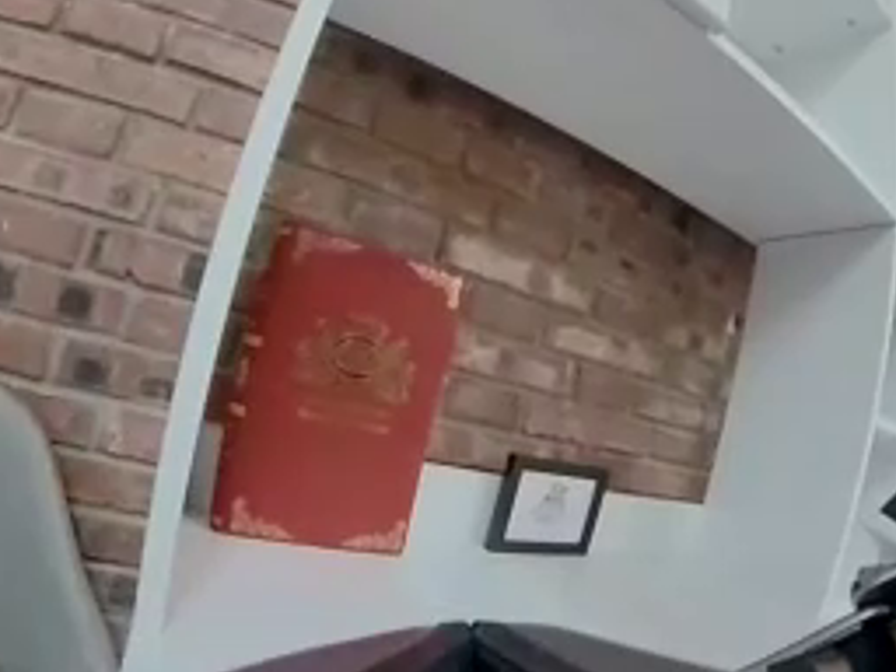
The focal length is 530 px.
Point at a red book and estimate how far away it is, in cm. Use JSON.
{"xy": [351, 344], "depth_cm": 45.4}
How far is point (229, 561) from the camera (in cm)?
36.6
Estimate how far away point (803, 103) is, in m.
0.719
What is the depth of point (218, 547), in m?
0.384
